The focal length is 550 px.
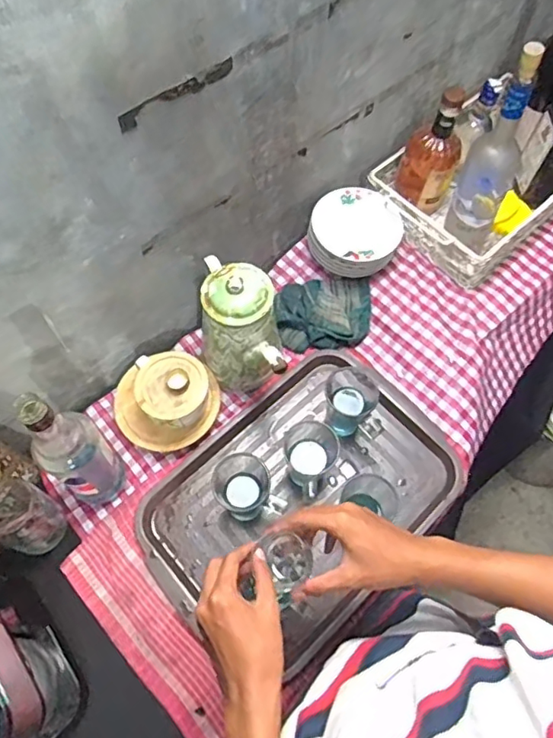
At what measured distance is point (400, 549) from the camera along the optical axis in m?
0.539

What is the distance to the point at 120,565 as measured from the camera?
0.774 metres

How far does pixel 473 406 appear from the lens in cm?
87.0

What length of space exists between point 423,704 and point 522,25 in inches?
44.80

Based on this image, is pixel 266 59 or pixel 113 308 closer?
pixel 266 59

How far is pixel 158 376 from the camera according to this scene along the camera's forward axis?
2.542 ft

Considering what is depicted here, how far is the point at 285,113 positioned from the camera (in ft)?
2.357

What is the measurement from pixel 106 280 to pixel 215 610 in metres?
0.428

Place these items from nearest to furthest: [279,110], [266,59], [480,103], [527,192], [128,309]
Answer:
[266,59]
[279,110]
[128,309]
[480,103]
[527,192]

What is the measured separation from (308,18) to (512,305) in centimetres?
56.4

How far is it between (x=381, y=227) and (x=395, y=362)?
22.8 centimetres

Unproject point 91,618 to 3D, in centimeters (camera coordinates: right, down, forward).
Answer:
(-24.1, 32.4, 74.8)

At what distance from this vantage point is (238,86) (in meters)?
0.629

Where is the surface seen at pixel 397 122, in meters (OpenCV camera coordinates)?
(0.213, -0.432, 0.941)

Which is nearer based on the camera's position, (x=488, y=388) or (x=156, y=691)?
(x=156, y=691)

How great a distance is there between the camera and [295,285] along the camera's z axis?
0.942 m

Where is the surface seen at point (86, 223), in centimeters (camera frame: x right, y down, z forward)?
(-21.3, -16.4, 61.6)

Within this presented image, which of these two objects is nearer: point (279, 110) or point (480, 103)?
point (279, 110)

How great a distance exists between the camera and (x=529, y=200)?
104.4 cm

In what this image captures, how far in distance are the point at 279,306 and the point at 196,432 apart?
0.258 m

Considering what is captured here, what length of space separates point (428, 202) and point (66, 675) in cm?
89.5

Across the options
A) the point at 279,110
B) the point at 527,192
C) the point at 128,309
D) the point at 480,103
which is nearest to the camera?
the point at 279,110

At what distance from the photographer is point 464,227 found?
2.895 ft
